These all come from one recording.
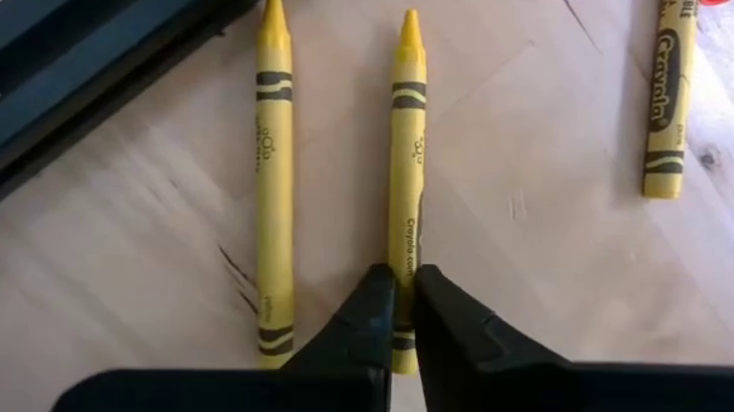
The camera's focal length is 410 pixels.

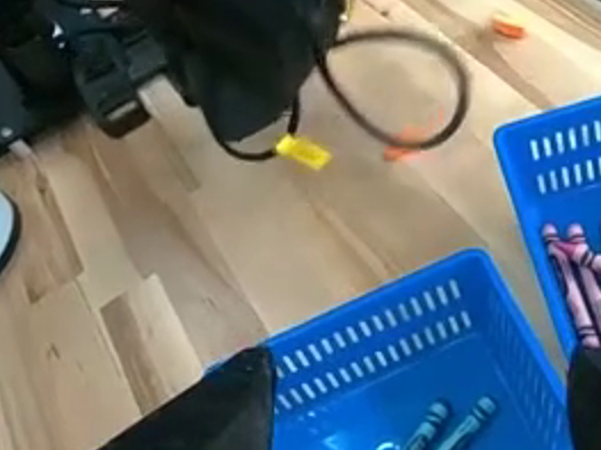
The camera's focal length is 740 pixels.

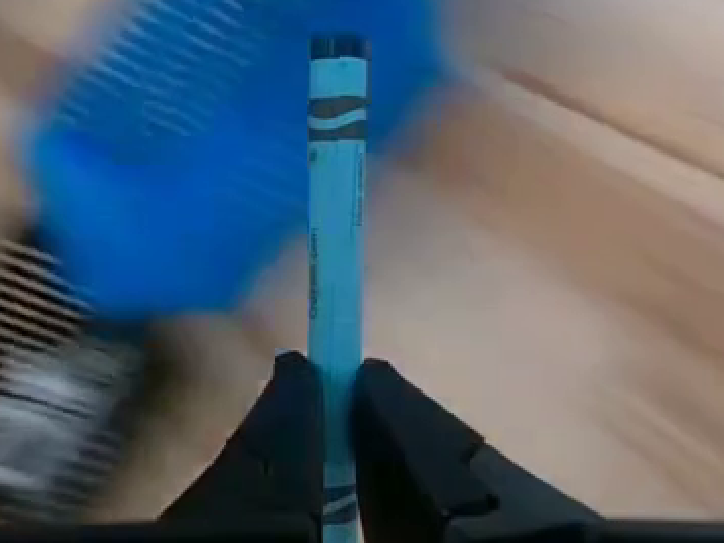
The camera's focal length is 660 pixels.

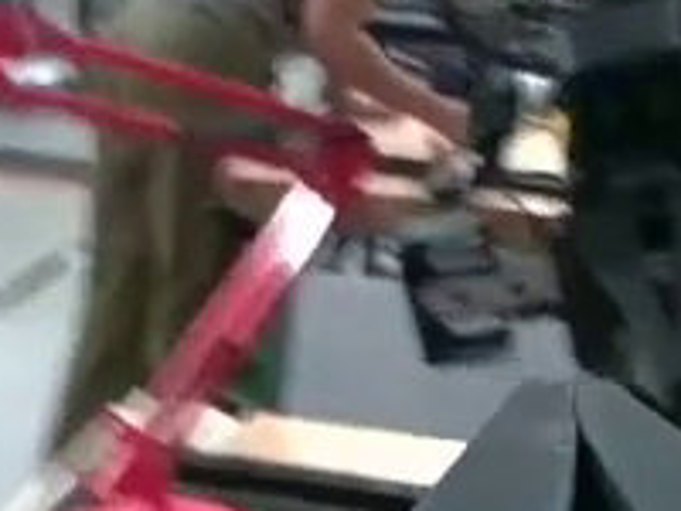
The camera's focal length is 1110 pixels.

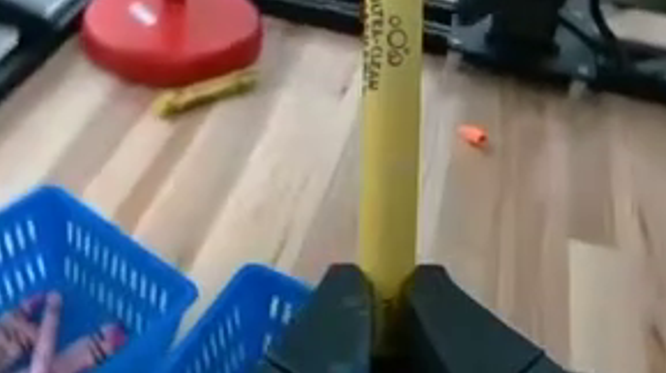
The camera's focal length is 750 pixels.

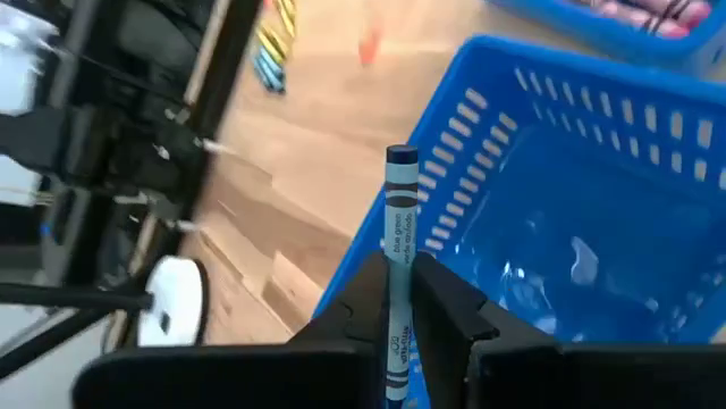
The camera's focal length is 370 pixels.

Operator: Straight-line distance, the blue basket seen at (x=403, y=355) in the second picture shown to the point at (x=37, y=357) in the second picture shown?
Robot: Around 249 mm.
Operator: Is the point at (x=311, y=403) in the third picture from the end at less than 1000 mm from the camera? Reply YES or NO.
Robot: NO
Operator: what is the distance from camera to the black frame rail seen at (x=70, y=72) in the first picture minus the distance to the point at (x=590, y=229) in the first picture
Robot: Roughly -39 mm.
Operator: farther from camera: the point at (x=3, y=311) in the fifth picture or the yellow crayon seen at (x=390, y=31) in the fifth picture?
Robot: The farther one is the point at (x=3, y=311) in the fifth picture.
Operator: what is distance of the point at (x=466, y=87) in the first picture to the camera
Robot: Looks like 107 mm.
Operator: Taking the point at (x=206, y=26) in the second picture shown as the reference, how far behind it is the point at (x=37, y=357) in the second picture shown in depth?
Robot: The point at (x=37, y=357) in the second picture shown is farther by 120 mm.
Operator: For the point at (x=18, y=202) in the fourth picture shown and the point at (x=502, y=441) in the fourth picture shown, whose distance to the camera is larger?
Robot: Farther: the point at (x=18, y=202) in the fourth picture shown
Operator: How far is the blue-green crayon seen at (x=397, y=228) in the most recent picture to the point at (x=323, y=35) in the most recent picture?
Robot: ~296 mm
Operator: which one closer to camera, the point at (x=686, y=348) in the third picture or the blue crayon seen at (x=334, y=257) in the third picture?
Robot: Going with the blue crayon seen at (x=334, y=257) in the third picture.
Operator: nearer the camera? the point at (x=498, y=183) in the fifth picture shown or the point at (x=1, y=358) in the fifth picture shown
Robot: I'd say the point at (x=1, y=358) in the fifth picture shown.
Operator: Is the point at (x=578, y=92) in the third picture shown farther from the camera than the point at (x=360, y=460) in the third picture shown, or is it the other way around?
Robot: The farther one is the point at (x=578, y=92) in the third picture shown.
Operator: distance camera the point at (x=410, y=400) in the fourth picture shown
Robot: That's 1713 mm.
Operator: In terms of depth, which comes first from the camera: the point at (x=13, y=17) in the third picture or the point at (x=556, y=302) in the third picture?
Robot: That's the point at (x=556, y=302) in the third picture.
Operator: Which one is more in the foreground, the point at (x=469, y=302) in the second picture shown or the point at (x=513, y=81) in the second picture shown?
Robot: Should be the point at (x=469, y=302) in the second picture shown.
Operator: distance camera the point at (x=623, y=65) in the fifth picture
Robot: Approximately 642 mm.
